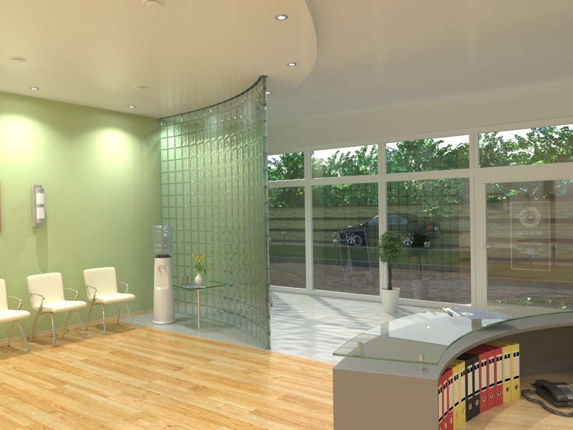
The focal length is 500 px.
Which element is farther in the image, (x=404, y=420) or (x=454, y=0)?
(x=454, y=0)

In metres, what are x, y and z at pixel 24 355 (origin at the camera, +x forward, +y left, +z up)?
(6.03, 3.18, -1.70)

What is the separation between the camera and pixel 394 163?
8.90 meters

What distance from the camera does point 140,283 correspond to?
27.4 feet

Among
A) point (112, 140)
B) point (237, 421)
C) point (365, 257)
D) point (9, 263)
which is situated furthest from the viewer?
point (365, 257)

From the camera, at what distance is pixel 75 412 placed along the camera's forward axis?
425 cm

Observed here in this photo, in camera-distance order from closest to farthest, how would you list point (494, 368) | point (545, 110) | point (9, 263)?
point (494, 368) → point (9, 263) → point (545, 110)

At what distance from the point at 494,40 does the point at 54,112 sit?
5.90 meters

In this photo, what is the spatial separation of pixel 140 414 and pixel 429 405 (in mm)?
3119

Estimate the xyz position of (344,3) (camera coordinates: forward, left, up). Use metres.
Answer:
(4.34, -0.51, 1.85)

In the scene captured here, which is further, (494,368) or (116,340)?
(116,340)

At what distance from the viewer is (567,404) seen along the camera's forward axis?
7.85 feet

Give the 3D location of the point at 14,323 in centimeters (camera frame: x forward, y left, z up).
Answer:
(671, 367, -146)

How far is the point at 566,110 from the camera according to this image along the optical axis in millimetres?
7153

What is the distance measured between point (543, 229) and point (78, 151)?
7.09 m

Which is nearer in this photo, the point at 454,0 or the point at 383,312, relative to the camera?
the point at 454,0

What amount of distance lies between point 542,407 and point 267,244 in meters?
3.97

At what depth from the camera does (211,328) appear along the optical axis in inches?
285

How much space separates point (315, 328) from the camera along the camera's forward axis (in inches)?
282

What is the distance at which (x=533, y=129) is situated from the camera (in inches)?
297

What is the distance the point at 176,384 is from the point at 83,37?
344cm

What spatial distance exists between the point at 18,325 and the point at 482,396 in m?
6.36

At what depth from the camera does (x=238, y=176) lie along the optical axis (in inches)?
280
